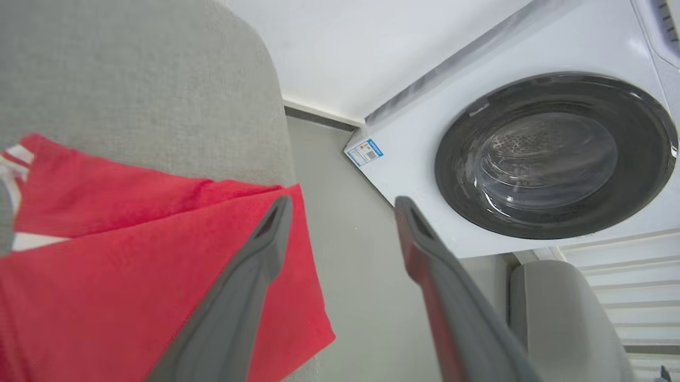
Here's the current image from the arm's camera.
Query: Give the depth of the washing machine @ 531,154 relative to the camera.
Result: 0.552m
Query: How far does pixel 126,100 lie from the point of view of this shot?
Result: 0.197m
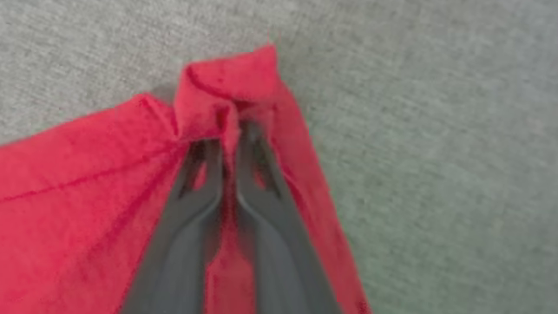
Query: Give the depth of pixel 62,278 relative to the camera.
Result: 0.102m
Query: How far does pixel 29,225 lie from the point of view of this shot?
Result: 0.101m
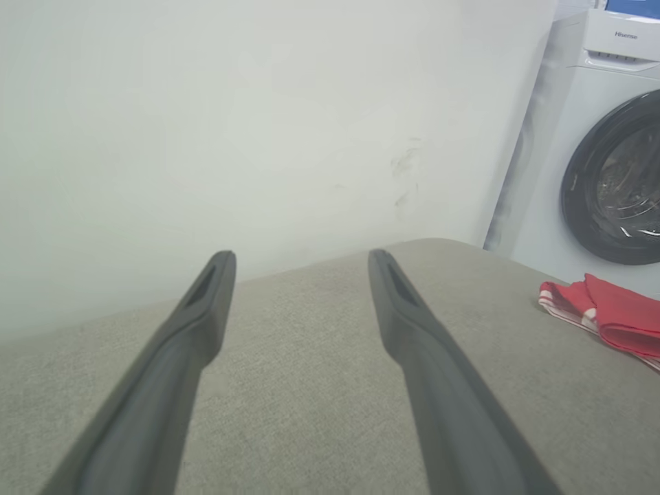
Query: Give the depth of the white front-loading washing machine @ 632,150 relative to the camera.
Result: 0.861m
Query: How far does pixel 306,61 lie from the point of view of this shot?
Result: 0.529m
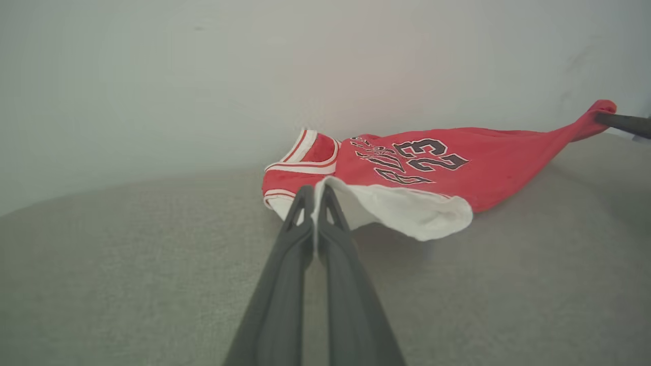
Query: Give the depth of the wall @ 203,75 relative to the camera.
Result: 0.405m
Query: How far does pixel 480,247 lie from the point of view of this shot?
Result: 0.226m
